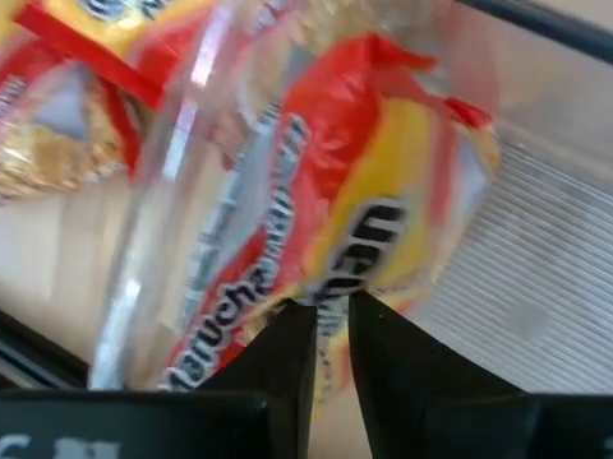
Q: Which way does the yellow Maruchan noodle packet at x=22, y=125 slide in the picture if it's pulled toward the red Maruchan packet at x=359, y=225, right or left?
A: right
Q: If the aim is to nudge the red Maruchan packet at x=359, y=225 so it ends up further from the yellow Maruchan noodle packet at x=22, y=125, should the gripper contact the red Maruchan packet at x=359, y=225 on its left or right side from the camera's perspective?
A: left
Q: If the image is covered over from the top downward, is the red Maruchan packet at x=359, y=225 hidden before the yellow Maruchan noodle packet at x=22, y=125?
A: no
